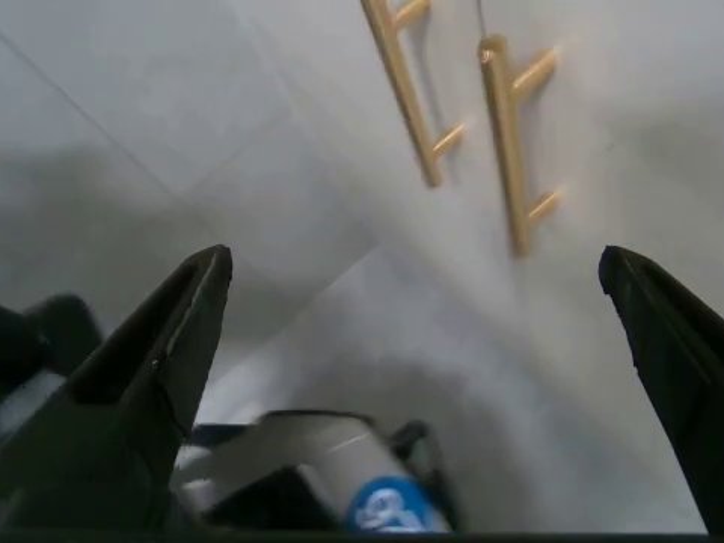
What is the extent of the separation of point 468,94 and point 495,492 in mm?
655

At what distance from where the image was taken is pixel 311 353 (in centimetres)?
94.1

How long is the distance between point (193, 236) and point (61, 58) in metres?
0.287

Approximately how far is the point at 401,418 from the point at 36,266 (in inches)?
22.79

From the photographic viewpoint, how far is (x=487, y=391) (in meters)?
0.791

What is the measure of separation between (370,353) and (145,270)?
0.402 metres

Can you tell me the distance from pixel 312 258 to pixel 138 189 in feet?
1.115

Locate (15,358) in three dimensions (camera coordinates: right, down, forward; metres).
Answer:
(-0.340, 0.085, 0.492)

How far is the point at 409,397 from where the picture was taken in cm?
83.8

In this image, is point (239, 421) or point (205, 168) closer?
point (205, 168)

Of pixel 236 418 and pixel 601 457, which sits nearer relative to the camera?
pixel 601 457

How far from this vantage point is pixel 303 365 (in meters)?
0.936

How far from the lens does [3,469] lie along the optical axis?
0.243 feet

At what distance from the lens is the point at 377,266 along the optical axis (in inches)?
37.85

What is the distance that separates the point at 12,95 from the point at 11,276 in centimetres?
23.4

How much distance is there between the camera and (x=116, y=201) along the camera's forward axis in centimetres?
64.1

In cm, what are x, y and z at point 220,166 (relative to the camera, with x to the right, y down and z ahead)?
(-19.5, -14.6, 68.8)

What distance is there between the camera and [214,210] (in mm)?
730

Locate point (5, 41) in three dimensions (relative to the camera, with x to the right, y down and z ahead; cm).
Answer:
(-34.3, -22.2, 48.2)

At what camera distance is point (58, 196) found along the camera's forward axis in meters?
0.598

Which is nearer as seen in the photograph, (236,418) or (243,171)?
(243,171)
